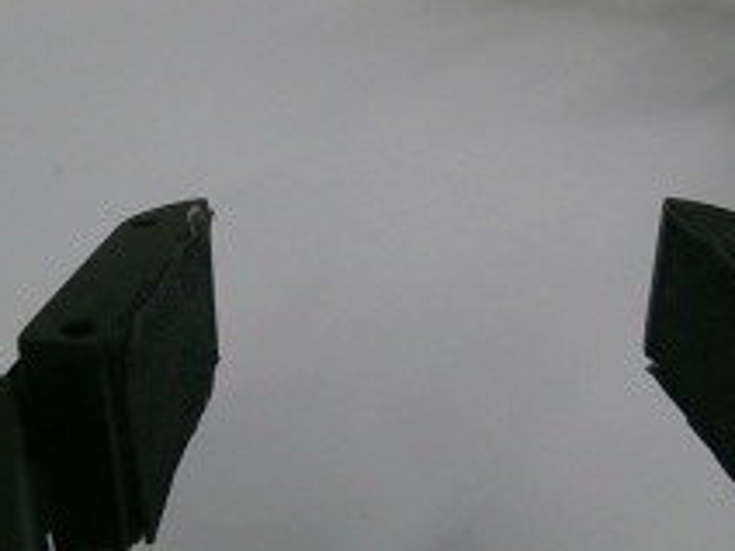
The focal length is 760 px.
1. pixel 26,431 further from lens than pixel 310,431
no
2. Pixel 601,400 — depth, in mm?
187 mm
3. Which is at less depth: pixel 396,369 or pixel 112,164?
pixel 396,369
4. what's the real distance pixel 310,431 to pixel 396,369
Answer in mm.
27 mm
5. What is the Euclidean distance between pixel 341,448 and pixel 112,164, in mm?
110 mm
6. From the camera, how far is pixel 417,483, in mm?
169 mm
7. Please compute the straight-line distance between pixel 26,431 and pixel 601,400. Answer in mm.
146 mm
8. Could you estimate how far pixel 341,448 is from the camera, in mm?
173 mm
